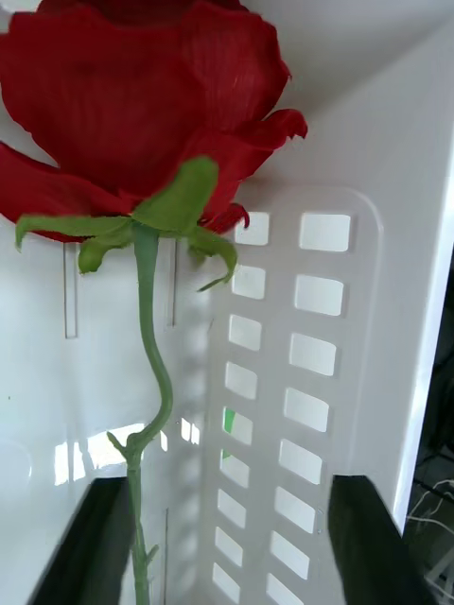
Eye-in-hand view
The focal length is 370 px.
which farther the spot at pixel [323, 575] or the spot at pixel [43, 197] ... the spot at pixel [323, 575]
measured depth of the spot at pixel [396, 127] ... 0.120 meters
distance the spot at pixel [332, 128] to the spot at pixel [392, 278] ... 0.060 meters
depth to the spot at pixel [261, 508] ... 0.189 meters
